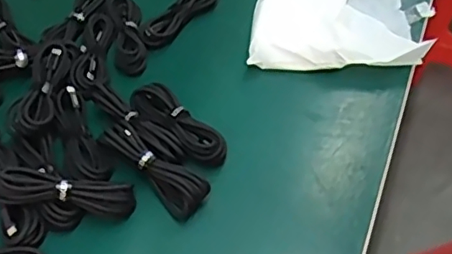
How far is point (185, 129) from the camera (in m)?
0.497
